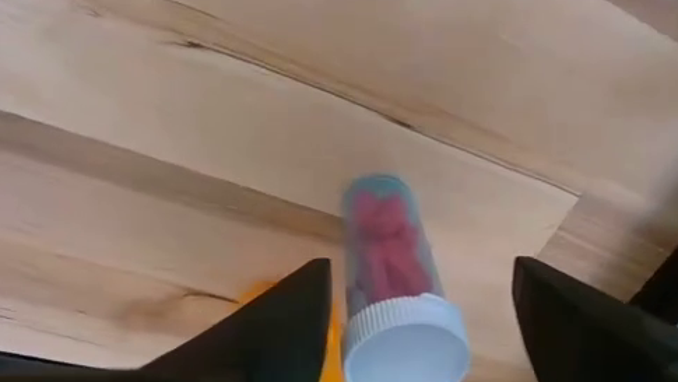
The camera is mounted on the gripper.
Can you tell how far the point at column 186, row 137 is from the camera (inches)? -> Approximately 5.3 in.
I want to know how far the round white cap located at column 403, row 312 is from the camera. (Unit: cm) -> 9.8 cm from the camera.
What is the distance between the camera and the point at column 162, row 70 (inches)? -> Roughly 4.9 in from the viewpoint.
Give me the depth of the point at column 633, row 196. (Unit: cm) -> Roughly 14.4 cm.
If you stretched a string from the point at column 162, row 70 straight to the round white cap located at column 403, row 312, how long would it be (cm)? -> Roughly 8.8 cm.
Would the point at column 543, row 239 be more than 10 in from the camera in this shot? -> No
